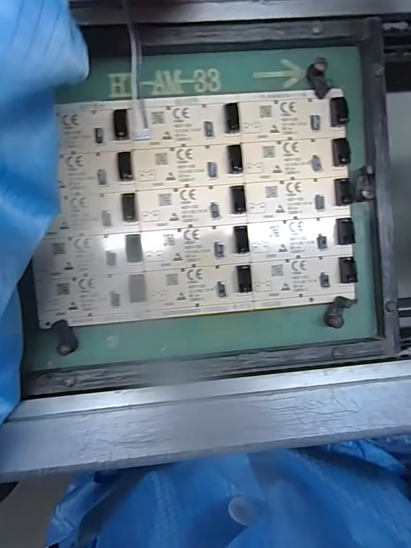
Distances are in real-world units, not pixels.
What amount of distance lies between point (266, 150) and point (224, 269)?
0.077m

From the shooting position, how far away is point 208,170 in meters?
0.224

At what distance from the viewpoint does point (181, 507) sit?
0.235 meters

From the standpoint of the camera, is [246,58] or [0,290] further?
[246,58]

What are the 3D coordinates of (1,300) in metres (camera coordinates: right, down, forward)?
(-0.077, 0.010, 0.139)

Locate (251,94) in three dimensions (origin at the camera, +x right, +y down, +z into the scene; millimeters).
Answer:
(28, -109, 224)

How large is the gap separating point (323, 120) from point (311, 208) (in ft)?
0.177

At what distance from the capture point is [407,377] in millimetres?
228

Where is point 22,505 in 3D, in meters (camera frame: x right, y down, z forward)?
(-0.463, 0.588, 0.929)

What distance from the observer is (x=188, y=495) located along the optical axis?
245mm

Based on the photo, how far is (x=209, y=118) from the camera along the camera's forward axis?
0.222 metres

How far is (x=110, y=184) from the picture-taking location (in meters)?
0.221

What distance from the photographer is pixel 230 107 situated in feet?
0.730

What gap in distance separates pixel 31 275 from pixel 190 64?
0.160m

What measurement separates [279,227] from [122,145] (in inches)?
4.21

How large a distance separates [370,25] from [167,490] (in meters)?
0.319

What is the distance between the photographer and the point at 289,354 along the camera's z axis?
0.732 feet

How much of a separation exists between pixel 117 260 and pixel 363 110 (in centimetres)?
17.8

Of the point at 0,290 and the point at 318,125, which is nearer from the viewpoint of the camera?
the point at 0,290

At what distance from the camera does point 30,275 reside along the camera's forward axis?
223 mm

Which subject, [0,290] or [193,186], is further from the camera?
[193,186]
